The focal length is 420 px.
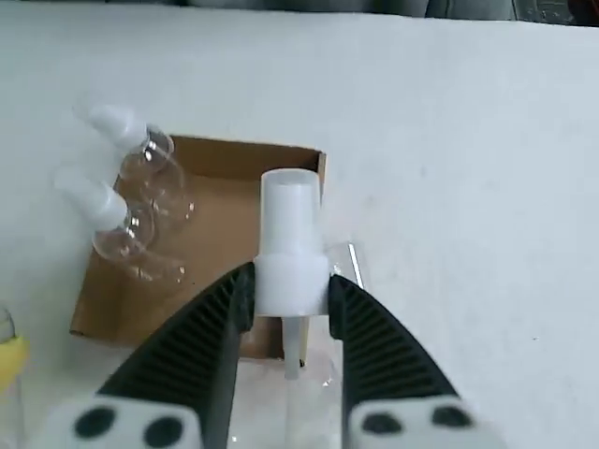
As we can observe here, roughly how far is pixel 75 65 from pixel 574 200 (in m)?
0.485

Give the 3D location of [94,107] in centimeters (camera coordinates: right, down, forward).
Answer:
(-20.4, -11.3, 40.5)

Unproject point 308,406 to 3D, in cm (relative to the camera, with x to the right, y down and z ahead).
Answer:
(0.0, 12.8, 29.7)

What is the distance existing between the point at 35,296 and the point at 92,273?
0.244 ft

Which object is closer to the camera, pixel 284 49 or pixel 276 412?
pixel 276 412

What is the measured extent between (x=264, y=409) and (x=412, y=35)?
1.262 ft

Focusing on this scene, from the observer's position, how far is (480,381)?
0.303 metres

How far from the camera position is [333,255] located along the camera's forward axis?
0.342 metres

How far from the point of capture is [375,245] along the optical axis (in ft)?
1.135

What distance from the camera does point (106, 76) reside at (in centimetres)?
42.0

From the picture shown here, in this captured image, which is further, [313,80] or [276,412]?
[313,80]

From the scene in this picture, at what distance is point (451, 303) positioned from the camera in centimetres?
32.6

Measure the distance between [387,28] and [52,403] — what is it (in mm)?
451

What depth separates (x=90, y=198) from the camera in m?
0.229

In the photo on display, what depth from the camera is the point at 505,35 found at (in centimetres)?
44.1

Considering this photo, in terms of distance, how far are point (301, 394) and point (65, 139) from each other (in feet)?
1.011

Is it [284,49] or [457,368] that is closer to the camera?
[457,368]

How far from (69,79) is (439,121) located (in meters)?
0.362

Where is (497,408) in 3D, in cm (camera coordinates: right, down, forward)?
(13.2, 12.8, 29.6)

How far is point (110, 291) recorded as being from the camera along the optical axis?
31.5 centimetres

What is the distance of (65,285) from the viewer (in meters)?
0.334
